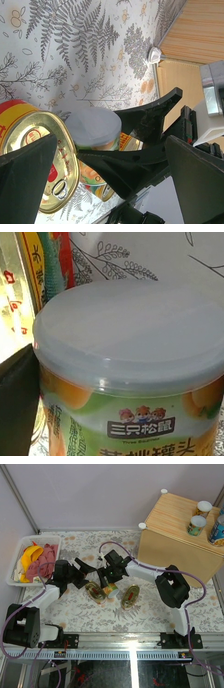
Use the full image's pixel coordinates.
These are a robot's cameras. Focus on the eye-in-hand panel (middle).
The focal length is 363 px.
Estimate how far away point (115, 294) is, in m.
0.15
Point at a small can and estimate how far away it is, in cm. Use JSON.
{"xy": [134, 447], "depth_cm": 11.3}
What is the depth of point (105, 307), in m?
0.14
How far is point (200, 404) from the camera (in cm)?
11.5
